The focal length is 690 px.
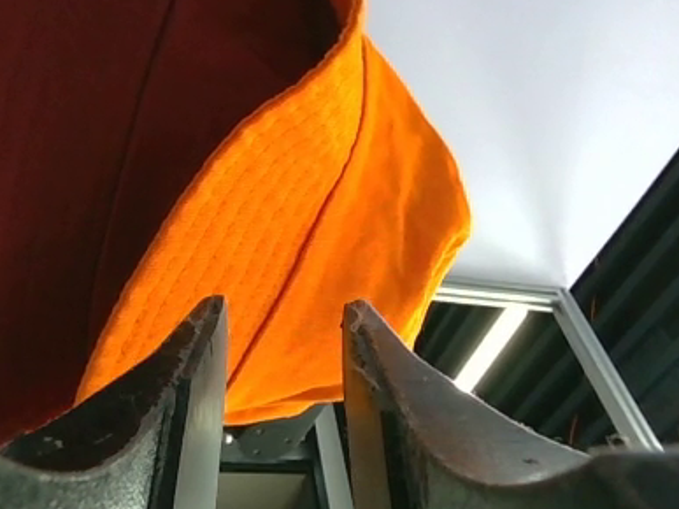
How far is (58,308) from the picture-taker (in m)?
0.19

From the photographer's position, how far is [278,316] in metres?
0.22

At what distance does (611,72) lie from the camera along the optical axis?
3.039 ft

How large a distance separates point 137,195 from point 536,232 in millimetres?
1018

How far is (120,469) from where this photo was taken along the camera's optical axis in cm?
6.1

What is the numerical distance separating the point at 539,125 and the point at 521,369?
8.733 ft

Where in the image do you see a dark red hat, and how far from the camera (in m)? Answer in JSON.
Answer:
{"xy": [30, 118], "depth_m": 0.173}

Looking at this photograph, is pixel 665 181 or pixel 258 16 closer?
pixel 258 16

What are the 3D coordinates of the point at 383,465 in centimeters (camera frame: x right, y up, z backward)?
(0.5, -2.4, -7.9)

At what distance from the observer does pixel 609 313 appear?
2.98 m

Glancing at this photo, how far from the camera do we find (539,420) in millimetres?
3319

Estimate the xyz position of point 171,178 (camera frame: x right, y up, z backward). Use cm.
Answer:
(-4.8, 2.2, -19.1)

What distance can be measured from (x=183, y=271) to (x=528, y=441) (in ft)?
0.44

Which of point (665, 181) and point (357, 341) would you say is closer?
point (357, 341)

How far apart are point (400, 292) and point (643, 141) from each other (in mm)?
912

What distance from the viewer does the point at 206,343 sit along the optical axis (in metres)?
0.11

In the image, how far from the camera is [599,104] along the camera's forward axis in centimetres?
96.1

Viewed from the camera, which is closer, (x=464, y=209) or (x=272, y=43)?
(x=272, y=43)
